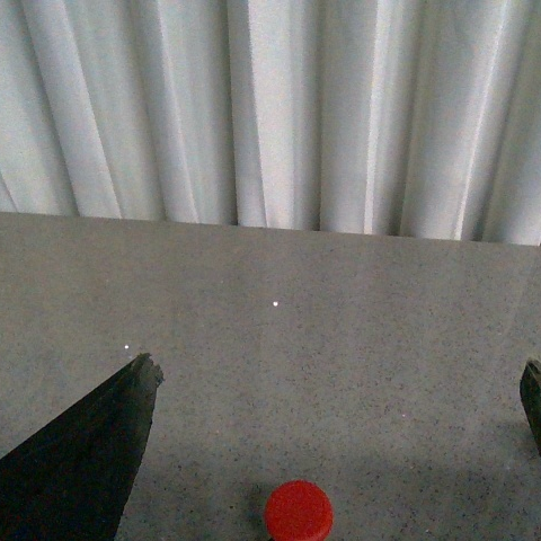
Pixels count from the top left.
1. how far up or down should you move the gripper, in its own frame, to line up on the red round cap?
down: 165 mm
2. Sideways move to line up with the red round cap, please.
left: 7 mm
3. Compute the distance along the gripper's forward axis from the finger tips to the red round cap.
71 mm
